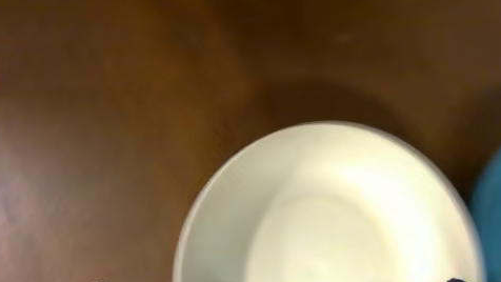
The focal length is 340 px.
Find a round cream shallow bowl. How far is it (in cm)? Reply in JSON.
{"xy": [327, 238], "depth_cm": 26.6}
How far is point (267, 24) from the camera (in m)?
0.297
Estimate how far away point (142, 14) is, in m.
0.278
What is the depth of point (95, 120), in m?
0.254
